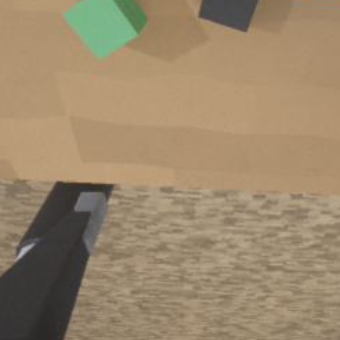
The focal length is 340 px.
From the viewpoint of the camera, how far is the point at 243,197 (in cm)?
131.8

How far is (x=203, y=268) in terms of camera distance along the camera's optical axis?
166.7 centimetres

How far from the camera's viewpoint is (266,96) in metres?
0.32

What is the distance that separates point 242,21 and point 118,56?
12.0 centimetres

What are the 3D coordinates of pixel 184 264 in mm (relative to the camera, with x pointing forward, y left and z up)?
(1662, -82, -448)

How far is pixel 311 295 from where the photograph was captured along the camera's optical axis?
171.2 cm

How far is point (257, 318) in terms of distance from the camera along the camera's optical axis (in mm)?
1924

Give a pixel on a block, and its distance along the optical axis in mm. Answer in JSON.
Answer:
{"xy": [107, 17], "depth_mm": 255}

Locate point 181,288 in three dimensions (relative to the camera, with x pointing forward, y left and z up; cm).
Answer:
(180.0, -7.5, -60.2)

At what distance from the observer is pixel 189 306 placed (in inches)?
75.17

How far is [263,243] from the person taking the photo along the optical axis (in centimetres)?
149.1

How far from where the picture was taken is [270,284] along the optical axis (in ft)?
5.54
